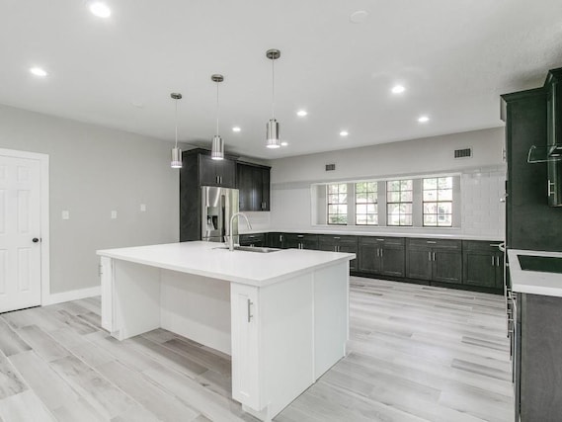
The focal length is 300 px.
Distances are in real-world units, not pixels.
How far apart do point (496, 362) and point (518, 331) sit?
3.72 feet

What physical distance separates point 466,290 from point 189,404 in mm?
4604

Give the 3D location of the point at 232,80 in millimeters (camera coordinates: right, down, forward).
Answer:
(-488, -1318, 3074)

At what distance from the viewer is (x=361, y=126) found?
4676 millimetres

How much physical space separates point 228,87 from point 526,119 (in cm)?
301

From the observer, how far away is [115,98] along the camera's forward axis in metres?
3.55

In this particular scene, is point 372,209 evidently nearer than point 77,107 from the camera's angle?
No

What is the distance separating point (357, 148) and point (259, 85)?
3577 mm

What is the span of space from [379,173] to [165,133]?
4018mm

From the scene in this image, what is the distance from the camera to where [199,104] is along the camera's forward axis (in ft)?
12.3

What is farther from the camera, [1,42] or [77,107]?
[77,107]

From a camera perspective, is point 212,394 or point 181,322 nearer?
point 212,394

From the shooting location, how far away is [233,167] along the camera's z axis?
20.7 feet

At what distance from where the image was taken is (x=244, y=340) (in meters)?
1.87

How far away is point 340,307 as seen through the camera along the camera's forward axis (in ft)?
8.69

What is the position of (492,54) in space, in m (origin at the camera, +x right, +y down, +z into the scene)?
(1.82, -1.35, 2.60)

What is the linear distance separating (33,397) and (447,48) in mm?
4061

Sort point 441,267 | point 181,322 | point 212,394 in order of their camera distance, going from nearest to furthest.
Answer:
point 212,394 → point 181,322 → point 441,267

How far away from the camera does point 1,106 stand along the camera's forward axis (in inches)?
150

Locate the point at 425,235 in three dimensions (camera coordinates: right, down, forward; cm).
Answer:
(249, 42, 521)

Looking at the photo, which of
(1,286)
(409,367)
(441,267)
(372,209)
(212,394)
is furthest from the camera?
(372,209)

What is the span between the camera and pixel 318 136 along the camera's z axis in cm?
536

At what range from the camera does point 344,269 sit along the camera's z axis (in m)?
2.71
